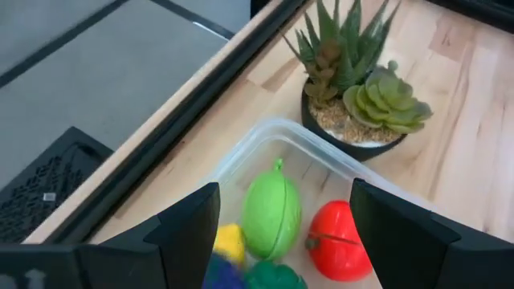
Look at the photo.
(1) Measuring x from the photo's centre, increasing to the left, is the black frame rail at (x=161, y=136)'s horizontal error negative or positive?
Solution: Positive
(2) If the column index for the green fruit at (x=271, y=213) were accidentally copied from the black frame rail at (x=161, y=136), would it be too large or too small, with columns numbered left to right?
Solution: Too small
